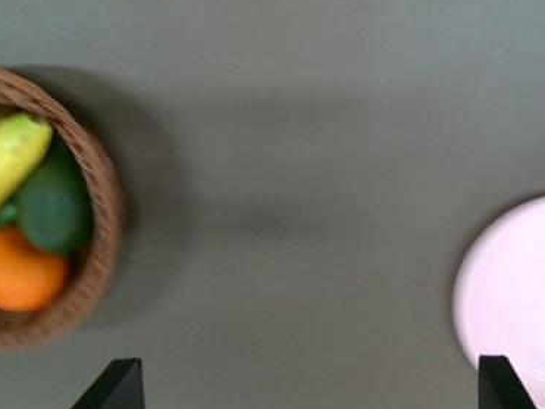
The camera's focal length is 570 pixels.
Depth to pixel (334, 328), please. 53.0 centimeters
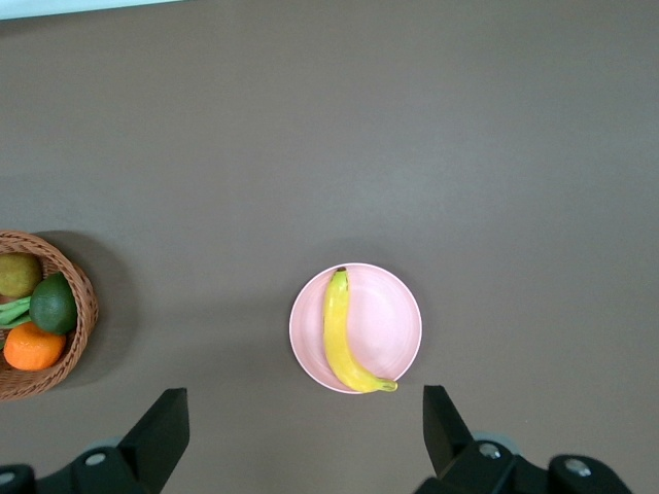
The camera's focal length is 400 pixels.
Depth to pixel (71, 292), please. 56.9 centimeters
